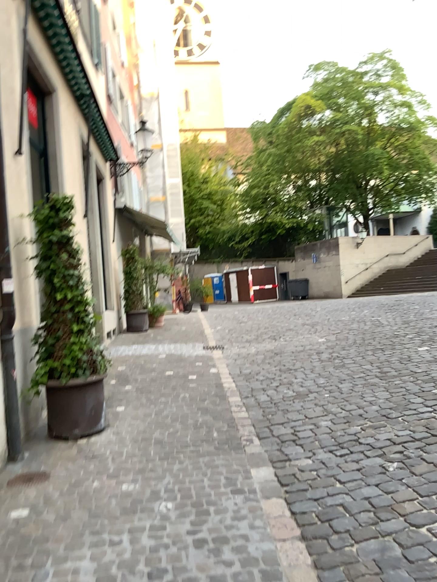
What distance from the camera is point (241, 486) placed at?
3125mm

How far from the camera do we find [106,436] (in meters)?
4.16

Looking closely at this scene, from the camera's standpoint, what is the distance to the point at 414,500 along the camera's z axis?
2.75m

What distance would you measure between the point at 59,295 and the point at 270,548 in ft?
9.24

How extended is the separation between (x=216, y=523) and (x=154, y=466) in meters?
0.93

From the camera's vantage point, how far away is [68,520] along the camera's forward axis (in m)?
2.80

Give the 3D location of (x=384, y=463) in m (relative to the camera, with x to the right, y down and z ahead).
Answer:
(1.11, 1.18, 3.26)

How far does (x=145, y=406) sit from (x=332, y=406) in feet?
6.10

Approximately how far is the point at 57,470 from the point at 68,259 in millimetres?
1831

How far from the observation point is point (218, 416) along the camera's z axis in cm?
460

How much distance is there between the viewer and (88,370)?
14.2 ft

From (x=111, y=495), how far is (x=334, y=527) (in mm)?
1393

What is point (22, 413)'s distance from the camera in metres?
4.34

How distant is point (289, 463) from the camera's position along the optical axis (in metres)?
3.44

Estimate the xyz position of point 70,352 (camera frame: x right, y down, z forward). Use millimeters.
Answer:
(-1306, 554, 4246)

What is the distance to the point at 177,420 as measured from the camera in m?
4.49

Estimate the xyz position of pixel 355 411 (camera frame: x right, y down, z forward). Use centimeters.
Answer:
(124, 112, 442)
